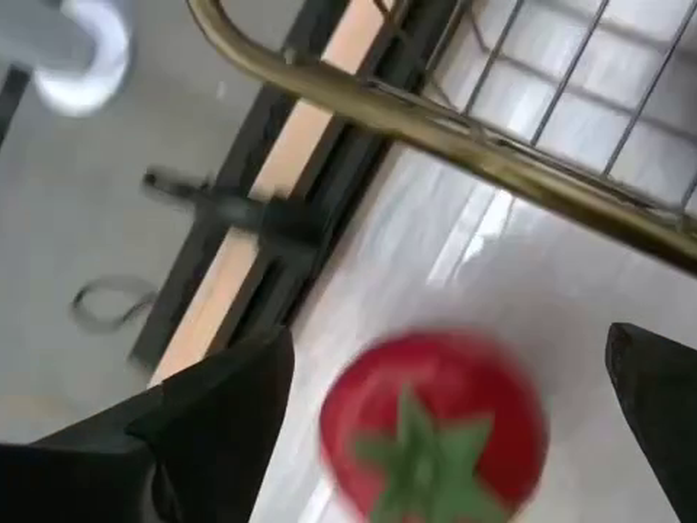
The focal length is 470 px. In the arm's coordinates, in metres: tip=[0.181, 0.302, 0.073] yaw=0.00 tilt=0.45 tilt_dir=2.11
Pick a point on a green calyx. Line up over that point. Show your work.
Green calyx: pixel (431, 429)
Where the gripper would land: (480, 322)
Offset right in the picture ≈ -0.008 m
Offset up in the picture ≈ -0.024 m
Picture right, in the arm's axes = (cos(yaw), sin(yaw)) = (cos(0.00), sin(0.00)) = (1.000, 0.000)
Picture up, in the arm's axes = (-sin(yaw), cos(yaw)) = (0.000, 1.000)
Move = offset right × picture right + offset up × picture up = -0.008 × (1.000, 0.000) + (-0.024) × (0.000, 1.000) = (-0.008, -0.024) m
New position = tip + move = (0.181, 0.302) + (-0.008, -0.024) = (0.173, 0.278) m
Length of the move = √((-0.008)² + (-0.024)²) = 0.025 m
Lined up before moving (within 0.02 m)? 0.025 ≥ 0.02, so no
